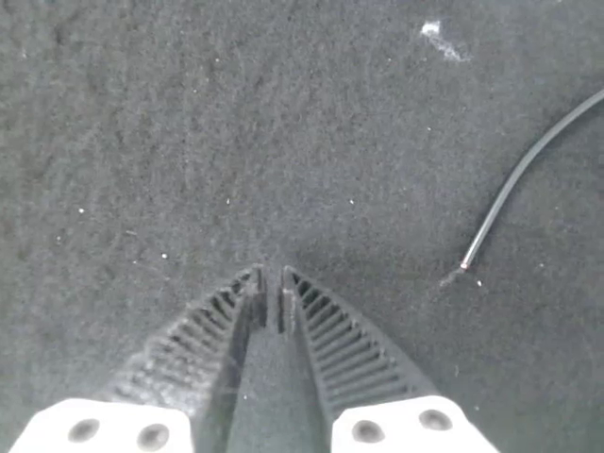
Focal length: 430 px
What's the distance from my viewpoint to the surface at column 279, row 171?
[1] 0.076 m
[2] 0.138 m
2

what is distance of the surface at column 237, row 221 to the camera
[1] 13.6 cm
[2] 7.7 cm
1

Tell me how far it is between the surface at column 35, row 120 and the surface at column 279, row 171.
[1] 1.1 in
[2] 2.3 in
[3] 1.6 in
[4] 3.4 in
4

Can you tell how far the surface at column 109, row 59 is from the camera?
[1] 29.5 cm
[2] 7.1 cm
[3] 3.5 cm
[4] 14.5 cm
4

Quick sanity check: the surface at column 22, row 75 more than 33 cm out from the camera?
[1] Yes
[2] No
2

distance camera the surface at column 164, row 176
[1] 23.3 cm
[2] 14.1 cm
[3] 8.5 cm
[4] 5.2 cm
2

